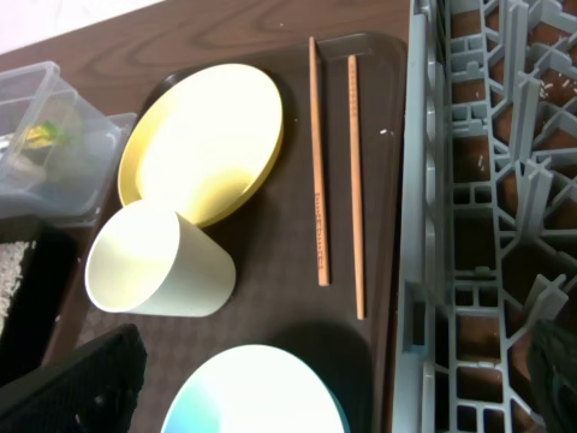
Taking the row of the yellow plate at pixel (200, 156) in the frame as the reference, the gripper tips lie below it.
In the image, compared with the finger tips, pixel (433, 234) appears higher.
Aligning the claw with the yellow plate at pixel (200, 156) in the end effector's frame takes 0.13 m to the left and 0.04 m down.
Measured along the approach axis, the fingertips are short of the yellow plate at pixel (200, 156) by 0.30 m.
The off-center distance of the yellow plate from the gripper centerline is 0.13 m to the left.
